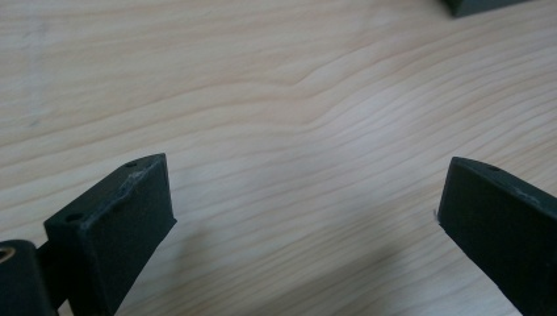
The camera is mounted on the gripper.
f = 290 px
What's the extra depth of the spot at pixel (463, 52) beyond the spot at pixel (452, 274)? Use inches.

approx. 2.3 inches

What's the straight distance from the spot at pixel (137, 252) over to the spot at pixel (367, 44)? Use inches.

approx. 6.2 inches

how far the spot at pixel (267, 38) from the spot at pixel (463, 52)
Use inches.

approx. 4.5 inches

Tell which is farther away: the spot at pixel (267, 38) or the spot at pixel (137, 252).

the spot at pixel (267, 38)

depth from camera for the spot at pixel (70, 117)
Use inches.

approx. 5.3 inches

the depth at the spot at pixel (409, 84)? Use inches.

approx. 6.0 inches

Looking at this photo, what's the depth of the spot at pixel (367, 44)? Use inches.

approx. 6.5 inches

